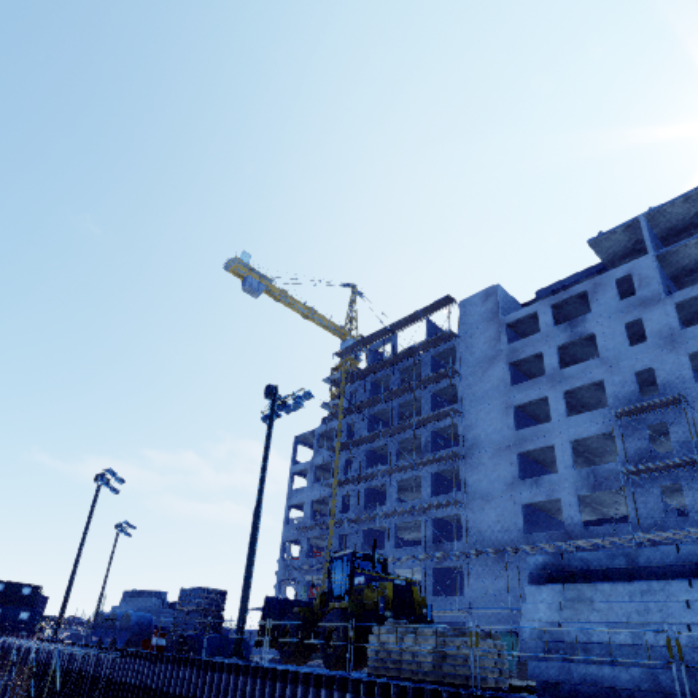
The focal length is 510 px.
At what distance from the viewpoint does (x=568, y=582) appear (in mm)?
10839

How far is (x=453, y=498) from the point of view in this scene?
128 ft

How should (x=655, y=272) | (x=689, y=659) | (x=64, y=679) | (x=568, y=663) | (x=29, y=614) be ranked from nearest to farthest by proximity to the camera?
(x=689, y=659), (x=568, y=663), (x=64, y=679), (x=655, y=272), (x=29, y=614)

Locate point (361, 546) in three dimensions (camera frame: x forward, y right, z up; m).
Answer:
(45.69, 1.14, -18.54)

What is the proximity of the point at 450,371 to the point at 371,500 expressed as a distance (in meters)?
15.2

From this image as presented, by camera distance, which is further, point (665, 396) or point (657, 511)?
point (665, 396)

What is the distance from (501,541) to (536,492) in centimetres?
441

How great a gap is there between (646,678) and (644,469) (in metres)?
25.7

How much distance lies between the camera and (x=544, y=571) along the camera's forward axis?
38.0 ft

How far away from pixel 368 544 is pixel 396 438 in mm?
10535

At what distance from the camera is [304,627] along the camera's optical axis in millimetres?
18697

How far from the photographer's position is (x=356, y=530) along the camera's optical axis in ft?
153

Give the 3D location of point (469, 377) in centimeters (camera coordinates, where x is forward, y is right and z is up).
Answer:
(4564, 1059, -282)

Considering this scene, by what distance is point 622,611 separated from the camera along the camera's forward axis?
380 inches

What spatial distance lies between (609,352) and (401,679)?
3078cm

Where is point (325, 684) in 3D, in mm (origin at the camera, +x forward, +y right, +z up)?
(12845, -649, -9144)

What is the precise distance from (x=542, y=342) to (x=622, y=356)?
6380 millimetres

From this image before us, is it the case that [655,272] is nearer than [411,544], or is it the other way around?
[655,272]

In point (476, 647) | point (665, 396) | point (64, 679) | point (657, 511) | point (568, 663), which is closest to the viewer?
point (568, 663)

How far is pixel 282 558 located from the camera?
174 feet

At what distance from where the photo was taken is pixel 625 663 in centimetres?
922

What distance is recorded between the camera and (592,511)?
38.6 metres
